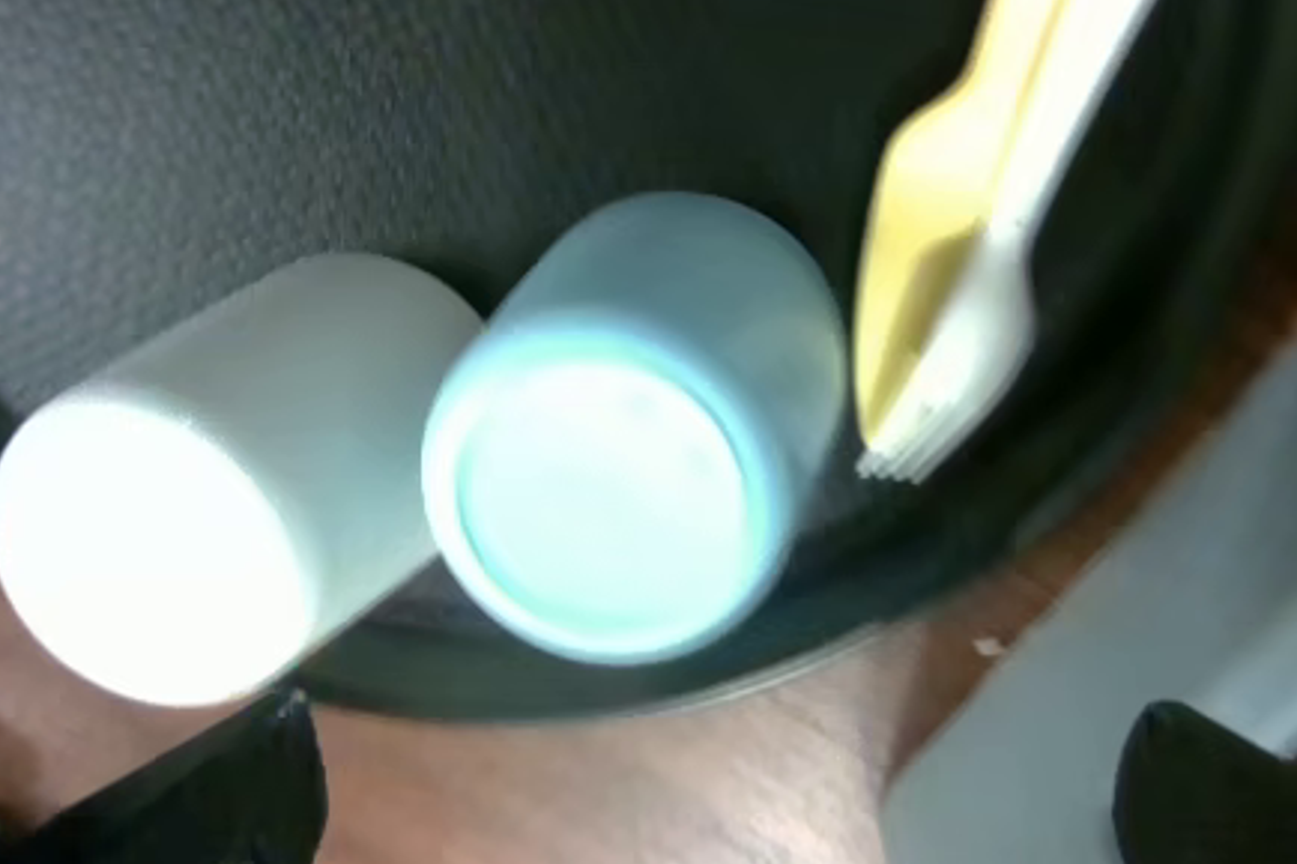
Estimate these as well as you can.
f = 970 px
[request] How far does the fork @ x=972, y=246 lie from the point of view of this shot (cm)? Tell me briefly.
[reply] Along the camera's viewing axis, the fork @ x=972, y=246 is 20.1 centimeters out.
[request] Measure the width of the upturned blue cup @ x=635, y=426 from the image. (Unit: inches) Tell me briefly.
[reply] The upturned blue cup @ x=635, y=426 is approximately 2.2 inches in width.
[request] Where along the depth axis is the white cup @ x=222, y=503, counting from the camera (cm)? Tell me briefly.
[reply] The white cup @ x=222, y=503 lies at roughly 15.0 centimeters from the camera.
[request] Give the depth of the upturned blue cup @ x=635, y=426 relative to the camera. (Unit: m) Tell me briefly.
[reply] The range from the camera to the upturned blue cup @ x=635, y=426 is 0.139 meters.
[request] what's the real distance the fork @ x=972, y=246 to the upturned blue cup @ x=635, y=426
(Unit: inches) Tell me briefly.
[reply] As the crow flies, the fork @ x=972, y=246 to the upturned blue cup @ x=635, y=426 is 3.8 inches.
